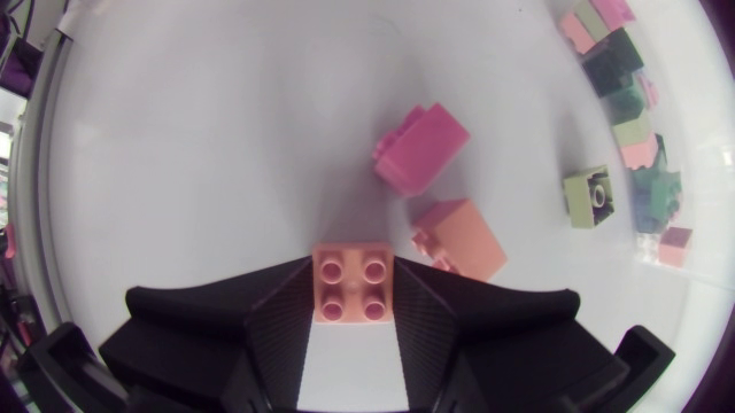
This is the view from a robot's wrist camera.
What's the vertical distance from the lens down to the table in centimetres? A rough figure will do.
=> It's 12 cm up.
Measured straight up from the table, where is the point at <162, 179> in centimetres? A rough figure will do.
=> It's 0 cm up.
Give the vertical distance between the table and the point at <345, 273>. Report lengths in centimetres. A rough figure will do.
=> It's 2 cm up.
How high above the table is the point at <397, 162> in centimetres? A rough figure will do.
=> Its height is 3 cm.
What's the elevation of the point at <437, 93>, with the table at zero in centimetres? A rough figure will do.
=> It's 0 cm up.
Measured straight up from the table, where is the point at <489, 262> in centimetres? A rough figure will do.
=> It's 3 cm up.
